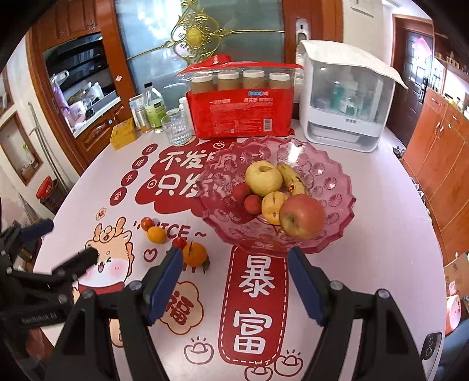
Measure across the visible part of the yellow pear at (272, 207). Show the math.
Real span ~ 5.3 cm
Edges: (268, 222), (277, 191)
Span in pixels = sqrt((277 - 268)**2 + (222 - 191)**2) = 32 px
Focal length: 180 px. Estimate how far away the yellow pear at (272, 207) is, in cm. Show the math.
Depth = focal length * real span / span in pixels = 180 * 5.3 / 32 = 29.8 cm
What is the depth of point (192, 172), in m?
0.421
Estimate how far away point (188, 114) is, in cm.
46.8
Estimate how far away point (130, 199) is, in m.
0.384
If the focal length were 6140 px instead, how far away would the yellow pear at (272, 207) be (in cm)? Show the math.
Depth = focal length * real span / span in pixels = 6140 * 5.3 / 32 = 1016.9 cm
